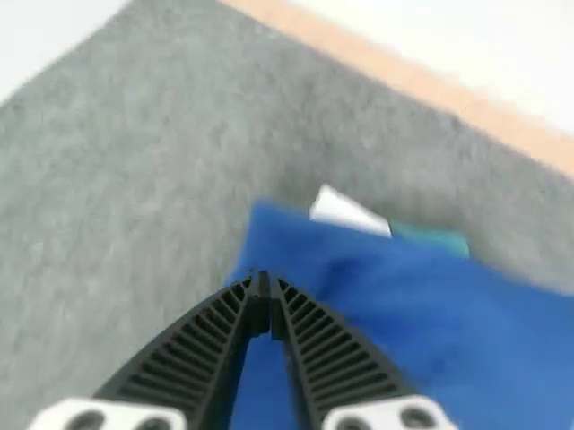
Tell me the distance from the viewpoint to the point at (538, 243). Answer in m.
0.247 m
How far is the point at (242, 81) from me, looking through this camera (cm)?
32.1 cm
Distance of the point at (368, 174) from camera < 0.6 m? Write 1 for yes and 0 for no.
1
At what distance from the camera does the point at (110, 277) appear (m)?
0.268 m
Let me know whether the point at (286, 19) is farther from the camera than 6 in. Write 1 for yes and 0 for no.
1
